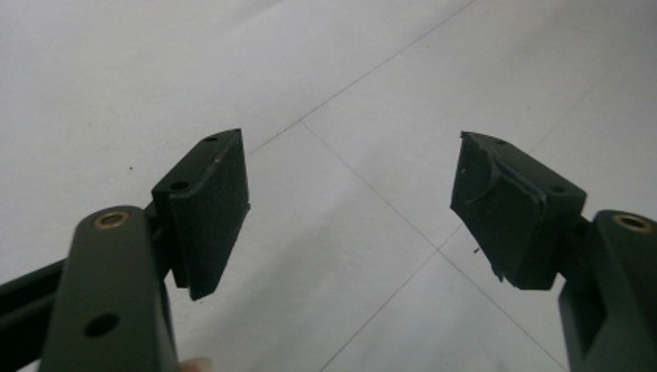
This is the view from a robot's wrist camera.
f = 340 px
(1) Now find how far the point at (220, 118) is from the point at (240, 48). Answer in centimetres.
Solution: around 5.3 centimetres
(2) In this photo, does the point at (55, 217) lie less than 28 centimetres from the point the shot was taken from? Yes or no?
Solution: yes
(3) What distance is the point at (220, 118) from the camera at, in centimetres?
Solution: around 17.6 centimetres
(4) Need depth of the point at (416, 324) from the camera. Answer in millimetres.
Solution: around 131 millimetres
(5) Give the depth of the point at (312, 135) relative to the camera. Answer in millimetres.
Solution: around 172 millimetres
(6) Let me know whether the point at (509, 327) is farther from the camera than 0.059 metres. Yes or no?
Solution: yes
